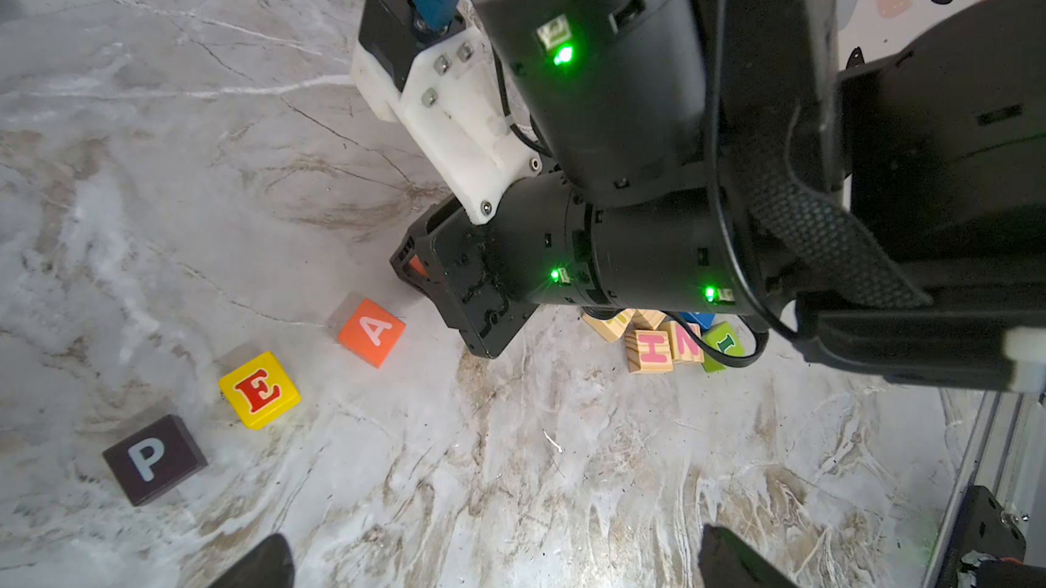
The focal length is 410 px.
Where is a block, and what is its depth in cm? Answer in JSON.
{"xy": [260, 392], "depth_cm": 21.6}
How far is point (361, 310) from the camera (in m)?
0.249
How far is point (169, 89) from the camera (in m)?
0.261
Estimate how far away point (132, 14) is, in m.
0.266
